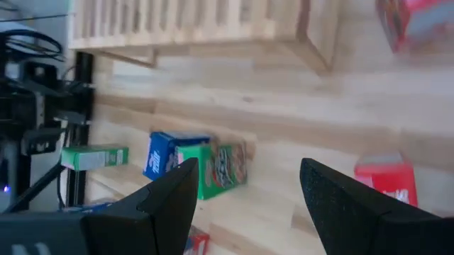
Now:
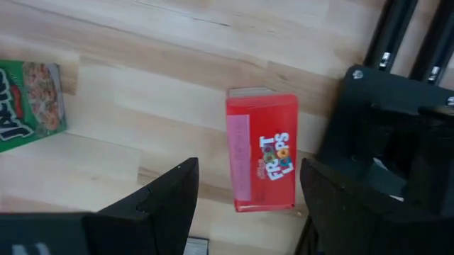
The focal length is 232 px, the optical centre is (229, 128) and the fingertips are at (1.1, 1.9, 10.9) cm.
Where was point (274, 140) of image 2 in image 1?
[395, 193]
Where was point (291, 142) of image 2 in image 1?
[411, 196]
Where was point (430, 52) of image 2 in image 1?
out of view
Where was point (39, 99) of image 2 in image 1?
[236, 163]
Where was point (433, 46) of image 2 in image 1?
out of view
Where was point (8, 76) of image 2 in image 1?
[226, 151]
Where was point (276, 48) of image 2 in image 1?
[408, 117]
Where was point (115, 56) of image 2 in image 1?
[277, 134]
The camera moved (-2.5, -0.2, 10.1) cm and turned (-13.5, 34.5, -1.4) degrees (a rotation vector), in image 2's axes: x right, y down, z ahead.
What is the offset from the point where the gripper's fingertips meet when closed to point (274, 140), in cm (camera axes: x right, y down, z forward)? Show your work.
Match in image 1: (395, 193)
Lens distortion: small
Corrected for the turn = (395, 193) rotated by (13.5, -34.5, 1.4) degrees = (230, 130)
Parallax in x = 230 - 274 = -44 px
Pixels from centre = 230 - 229 = 1 px
Depth = (focal length × move right - pixels from centre × move ahead) / parallax = (232 × (-2.5) - 1 × 10.1) / (-44) = (-580 - 10.1) / (-44) = -590.1 / (-44) = 13.4 cm
Right of the camera = (x - centre x) × depth / focal length = (274 - 229) × 13.4 / 232 = 2.6 cm
Down from the camera = (y - centre y) × depth / focal length = (140 - 128) × 13.4 / 232 = 0.7 cm
From the fingertips = (right, down, depth) - fingertips = (2.6, 0.7, 13.4) - (1.1, 1.9, 10.9) = (1.5, -1.2, 2.5) cm
Between the fingers? no
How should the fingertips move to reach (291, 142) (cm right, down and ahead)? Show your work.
Match in image 1: (411, 196)
Lens distortion: small
Corrected for the turn = (411, 196) rotated by (13.5, -34.5, 1.4) degrees = (240, 132)
Parallax in x = 240 - 291 = -51 px
Pixels from centre = 240 - 229 = 11 px
Depth = (focal length × move right - pixels from centre × move ahead) / parallax = (232 × (-2.5) - 11 × 10.1) / (-51) = (-580 - 111.1) / (-51) = -691.1 / (-51) = 13.6 cm
Right of the camera = (x - centre x) × depth / focal length = (291 - 229) × 13.6 / 232 = 3.6 cm
Down from the camera = (y - centre y) × depth / focal length = (142 - 128) × 13.6 / 232 = 0.8 cm
From the fingertips = (right, down, depth) - fingertips = (3.6, 0.8, 13.6) - (1.1, 1.9, 10.9) = (2.5, -1.1, 2.7) cm
Between the fingers? no
